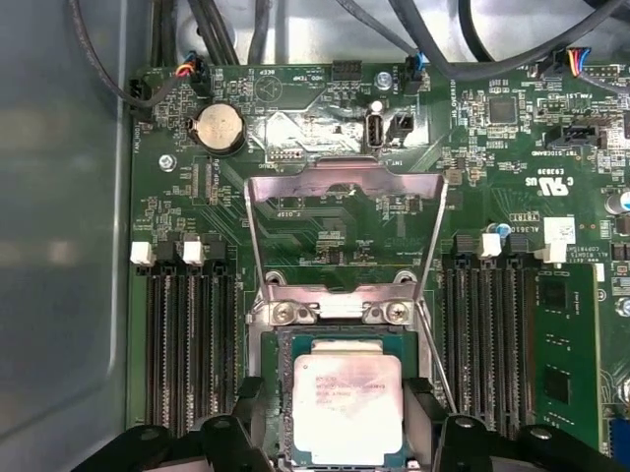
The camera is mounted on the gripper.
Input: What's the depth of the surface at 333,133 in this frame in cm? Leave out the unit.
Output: 16.9
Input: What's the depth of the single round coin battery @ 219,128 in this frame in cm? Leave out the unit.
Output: 16.4
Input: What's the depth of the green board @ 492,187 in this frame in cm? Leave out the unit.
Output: 16.6
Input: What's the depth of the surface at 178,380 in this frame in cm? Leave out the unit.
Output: 16.2
